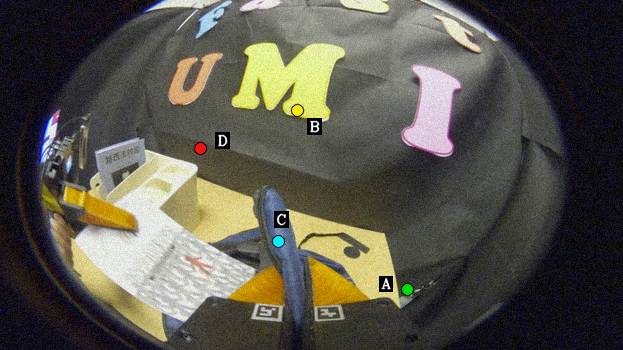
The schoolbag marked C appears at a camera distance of 12 cm.
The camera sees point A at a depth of 54 cm.
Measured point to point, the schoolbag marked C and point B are 47 cm apart.
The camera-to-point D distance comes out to 62 cm.
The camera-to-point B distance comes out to 51 cm.
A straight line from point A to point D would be 110 cm long.
